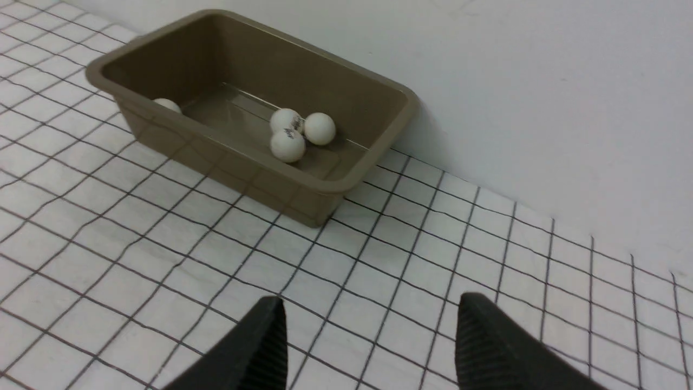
gripper aperture needed for the ball located at (321, 130), in cm? Answer in JSON.
=> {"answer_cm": 3.9}
how far away is the ball located at (321, 130) from the camera in this shot
I need it in cm. Answer in JSON.
=> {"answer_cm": 61.3}
